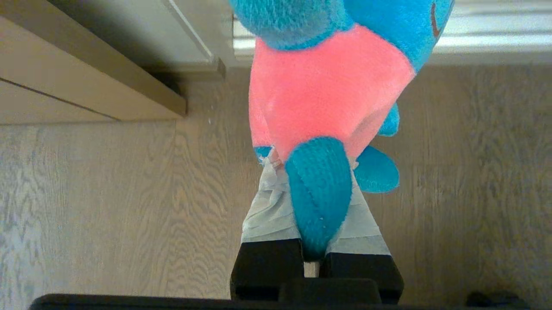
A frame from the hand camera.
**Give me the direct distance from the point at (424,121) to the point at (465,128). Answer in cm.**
Somewhere around 8.7 centimetres.

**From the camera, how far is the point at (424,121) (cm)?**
60.1 centimetres from the camera.

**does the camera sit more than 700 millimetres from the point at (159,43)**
no

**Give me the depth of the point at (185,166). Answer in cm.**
That's 63.9 centimetres.

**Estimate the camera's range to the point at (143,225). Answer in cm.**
Looks like 63.7 centimetres.

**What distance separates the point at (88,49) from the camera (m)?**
It's 0.341 metres away.

